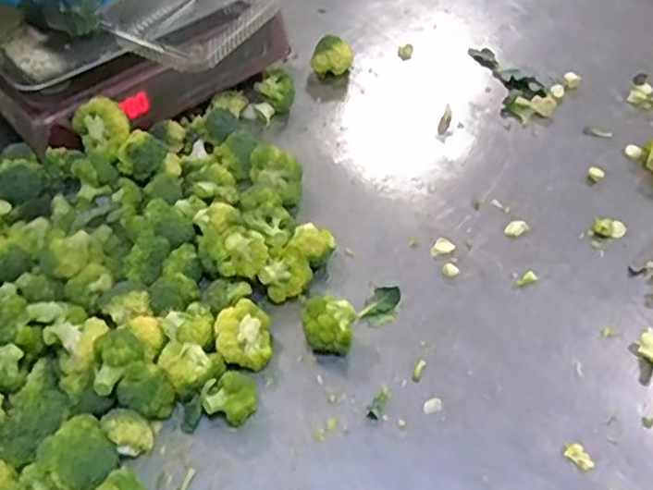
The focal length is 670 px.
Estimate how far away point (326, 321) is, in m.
0.561
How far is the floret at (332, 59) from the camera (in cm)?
84.4
